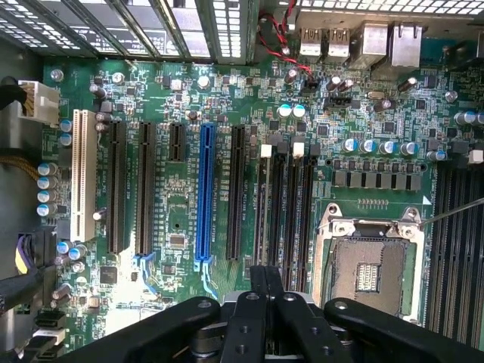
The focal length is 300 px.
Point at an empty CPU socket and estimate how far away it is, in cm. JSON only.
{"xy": [367, 265], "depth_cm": 20.6}
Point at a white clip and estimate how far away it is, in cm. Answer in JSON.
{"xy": [264, 150], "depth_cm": 18.8}
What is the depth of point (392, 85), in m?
0.202
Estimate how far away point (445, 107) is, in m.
0.203
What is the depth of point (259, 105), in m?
0.203
